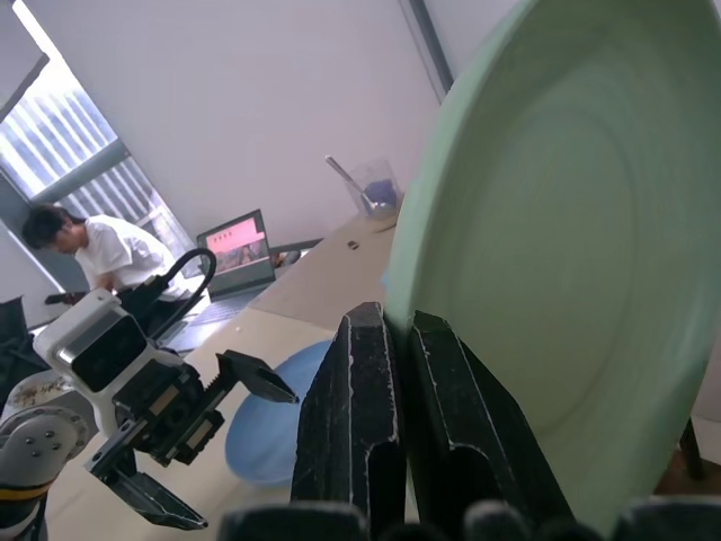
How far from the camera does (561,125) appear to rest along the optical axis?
129mm

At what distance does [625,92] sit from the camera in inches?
5.44

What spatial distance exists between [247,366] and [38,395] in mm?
176

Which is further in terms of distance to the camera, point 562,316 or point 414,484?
point 562,316

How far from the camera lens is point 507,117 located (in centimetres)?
11.4

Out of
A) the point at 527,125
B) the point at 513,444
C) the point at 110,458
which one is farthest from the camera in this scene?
the point at 110,458

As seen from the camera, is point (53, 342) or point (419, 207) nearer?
point (419, 207)

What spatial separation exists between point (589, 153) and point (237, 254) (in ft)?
3.434

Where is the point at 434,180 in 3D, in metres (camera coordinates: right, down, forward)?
(0.014, -0.015, 0.076)

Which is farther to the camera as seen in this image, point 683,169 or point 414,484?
point 683,169

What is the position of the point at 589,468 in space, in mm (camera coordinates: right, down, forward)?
(82, 68, 151)

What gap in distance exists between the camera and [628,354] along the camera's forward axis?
16.6 centimetres

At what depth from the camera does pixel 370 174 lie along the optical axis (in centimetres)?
83.1

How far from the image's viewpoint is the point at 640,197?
15.7 cm

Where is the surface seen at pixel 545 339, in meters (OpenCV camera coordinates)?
(0.061, 0.022, 0.139)

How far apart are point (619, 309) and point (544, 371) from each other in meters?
0.045

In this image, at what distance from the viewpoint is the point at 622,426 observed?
0.532ft

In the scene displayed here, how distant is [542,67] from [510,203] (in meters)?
0.036

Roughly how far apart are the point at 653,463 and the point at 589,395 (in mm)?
43

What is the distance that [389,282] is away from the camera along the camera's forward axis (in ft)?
0.270

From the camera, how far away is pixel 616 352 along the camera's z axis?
16.3 cm

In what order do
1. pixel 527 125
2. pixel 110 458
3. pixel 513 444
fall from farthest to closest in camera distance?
pixel 110 458 > pixel 527 125 > pixel 513 444

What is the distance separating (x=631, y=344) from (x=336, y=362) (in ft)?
0.477
